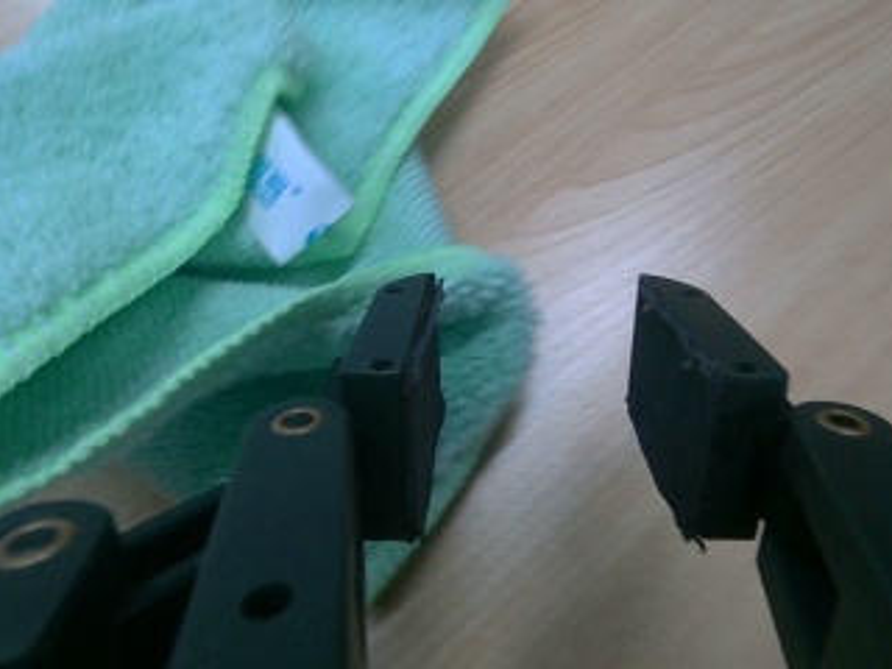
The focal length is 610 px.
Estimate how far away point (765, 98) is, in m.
0.179
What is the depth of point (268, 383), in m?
0.113
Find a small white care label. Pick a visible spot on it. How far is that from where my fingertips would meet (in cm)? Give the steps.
Where the fingertips would meet: at (526, 308), depth ≈ 10.8 cm
Small white care label: at (299, 202), depth ≈ 13.2 cm
Forward = object depth - fingertip depth = 13.2 - 10.8 = 2.4 cm
Right of the fingertips ≈ -4.8 cm
Down from the fingertips ≈ -2.4 cm
Distance = sqrt(forward^2 + right^2 + down^2) = sqrt(2.4^2 + (-4.8)^2 + (-2.4)^2) = 5.9 cm
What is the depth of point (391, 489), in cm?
7.8
